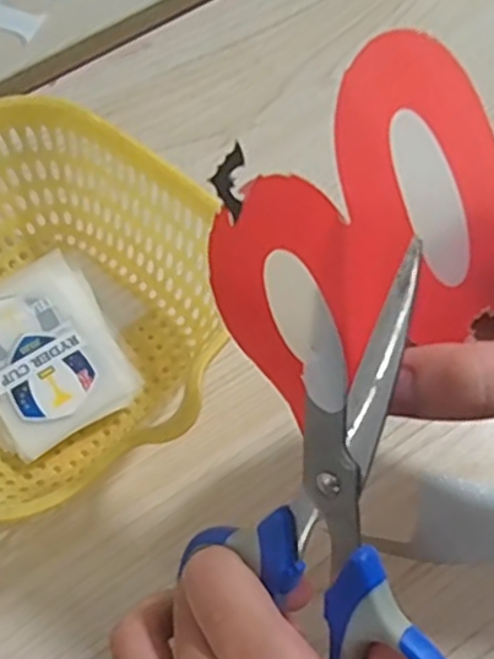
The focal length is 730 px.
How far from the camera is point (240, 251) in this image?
199 millimetres

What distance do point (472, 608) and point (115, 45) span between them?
380 mm

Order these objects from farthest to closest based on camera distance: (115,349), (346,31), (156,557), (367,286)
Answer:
1. (346,31)
2. (115,349)
3. (156,557)
4. (367,286)

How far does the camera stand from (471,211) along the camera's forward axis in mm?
204

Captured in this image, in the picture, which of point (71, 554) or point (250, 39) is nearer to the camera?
point (71, 554)

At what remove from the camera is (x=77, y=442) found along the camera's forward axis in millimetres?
342

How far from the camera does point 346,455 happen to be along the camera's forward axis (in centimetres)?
20.8

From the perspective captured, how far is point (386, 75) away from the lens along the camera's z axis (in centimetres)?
19.5

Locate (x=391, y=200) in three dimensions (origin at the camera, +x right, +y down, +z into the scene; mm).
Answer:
(39, -34, 196)

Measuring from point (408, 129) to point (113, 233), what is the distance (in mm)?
214

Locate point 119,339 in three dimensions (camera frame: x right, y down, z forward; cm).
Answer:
(-6.2, 0.6, 35.7)

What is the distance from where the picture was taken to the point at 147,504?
327mm

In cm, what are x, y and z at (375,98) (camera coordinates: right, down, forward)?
(3.3, -5.9, 19.4)

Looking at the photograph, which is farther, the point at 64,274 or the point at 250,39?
the point at 250,39

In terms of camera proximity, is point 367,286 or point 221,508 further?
point 221,508

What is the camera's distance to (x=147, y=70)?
454mm

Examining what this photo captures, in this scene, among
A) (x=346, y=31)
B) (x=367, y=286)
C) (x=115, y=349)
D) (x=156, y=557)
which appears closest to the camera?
(x=367, y=286)

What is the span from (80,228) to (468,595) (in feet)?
0.861

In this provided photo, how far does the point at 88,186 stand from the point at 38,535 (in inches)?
6.71

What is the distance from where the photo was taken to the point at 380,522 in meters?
0.322

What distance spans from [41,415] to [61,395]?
0.013 meters

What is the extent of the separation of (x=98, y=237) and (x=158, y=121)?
8.9 centimetres

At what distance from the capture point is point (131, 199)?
35.5 cm
